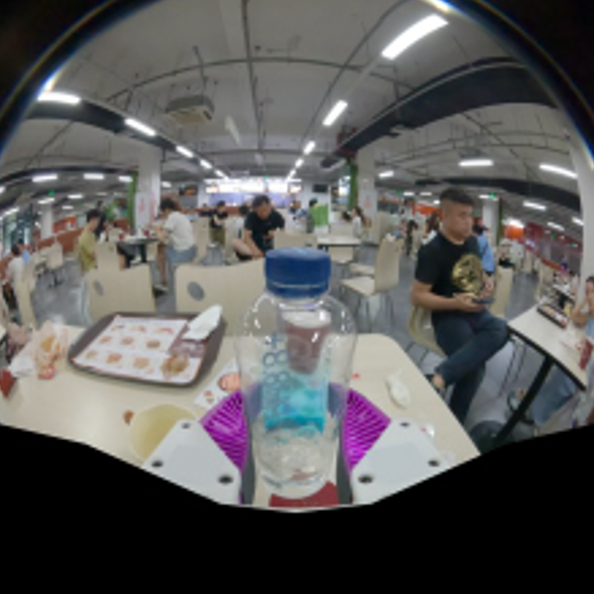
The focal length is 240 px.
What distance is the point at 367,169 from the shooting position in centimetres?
619.8

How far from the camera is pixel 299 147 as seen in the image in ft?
21.560

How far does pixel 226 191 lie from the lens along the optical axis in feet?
22.758

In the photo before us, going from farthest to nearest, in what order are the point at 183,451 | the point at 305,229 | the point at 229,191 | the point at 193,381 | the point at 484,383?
the point at 229,191
the point at 305,229
the point at 484,383
the point at 193,381
the point at 183,451

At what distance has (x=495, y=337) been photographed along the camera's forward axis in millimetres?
749

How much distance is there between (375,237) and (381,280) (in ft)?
15.529

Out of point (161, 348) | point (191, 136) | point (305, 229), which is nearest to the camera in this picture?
point (161, 348)

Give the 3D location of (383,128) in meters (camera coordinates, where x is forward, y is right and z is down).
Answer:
(3.682, 1.779, -3.450)

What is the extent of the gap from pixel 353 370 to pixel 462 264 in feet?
2.566

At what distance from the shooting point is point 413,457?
0.063 m

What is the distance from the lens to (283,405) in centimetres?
8.8

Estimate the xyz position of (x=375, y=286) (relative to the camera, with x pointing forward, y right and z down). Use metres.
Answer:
(1.769, 0.609, -0.084)

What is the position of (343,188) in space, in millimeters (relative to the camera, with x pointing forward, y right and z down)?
(6946, 1476, -3478)

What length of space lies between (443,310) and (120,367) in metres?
1.326

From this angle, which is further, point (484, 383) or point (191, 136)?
point (191, 136)

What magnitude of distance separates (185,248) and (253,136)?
4.963 metres

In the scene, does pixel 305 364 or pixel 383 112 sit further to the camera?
pixel 383 112

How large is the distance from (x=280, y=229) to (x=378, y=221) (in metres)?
4.349

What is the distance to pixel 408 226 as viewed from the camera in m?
5.763

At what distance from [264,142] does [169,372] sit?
24.677 ft

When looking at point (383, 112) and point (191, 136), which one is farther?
point (191, 136)

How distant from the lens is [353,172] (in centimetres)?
638.8

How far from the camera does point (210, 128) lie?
460.6cm
